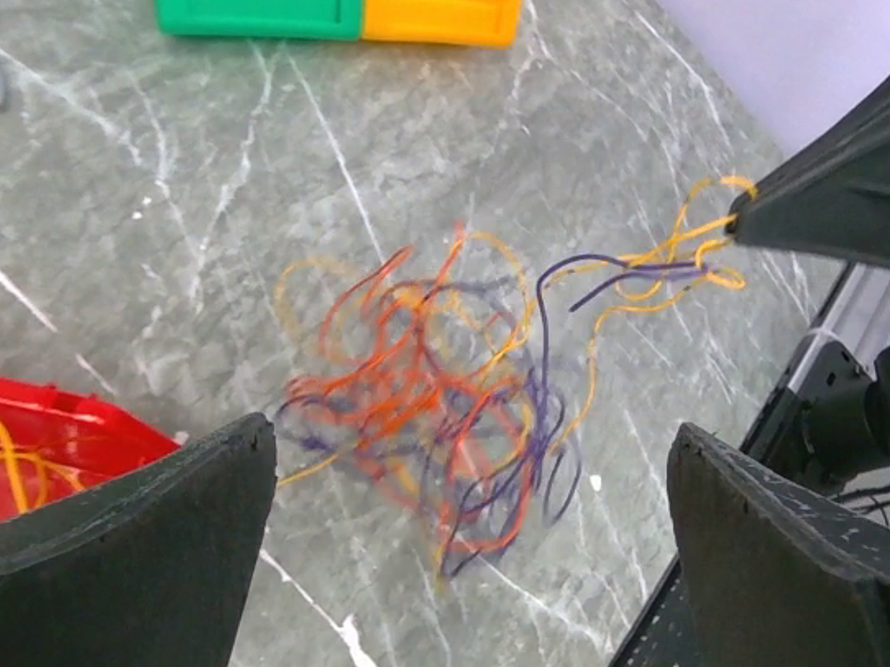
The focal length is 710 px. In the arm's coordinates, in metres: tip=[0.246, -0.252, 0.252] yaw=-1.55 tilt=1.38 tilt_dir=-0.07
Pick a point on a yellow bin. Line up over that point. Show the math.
Yellow bin: at (447, 15)
Where the gripper would land: (258, 582)
Error right in the picture ≈ 0.053 m
Error up in the picture ≈ 0.364 m
Picture right, in the arm's axes = (cos(yaw), sin(yaw)) = (cos(-1.55), sin(-1.55)) = (0.021, -1.000)
Picture up, in the arm's axes = (-sin(yaw), cos(yaw)) = (1.000, 0.021)
Move = error right × picture right + error up × picture up = 0.053 × (0.021, -1.000) + 0.364 × (1.000, 0.021) = (0.365, -0.045) m
Target = tip + move = (0.246, -0.252) + (0.365, -0.045) = (0.611, -0.297) m
Length of the move = √(0.365² + (-0.045)²) = 0.368 m
Lined up before the move (within 0.02 m)? 0.368 ≥ 0.02, so no
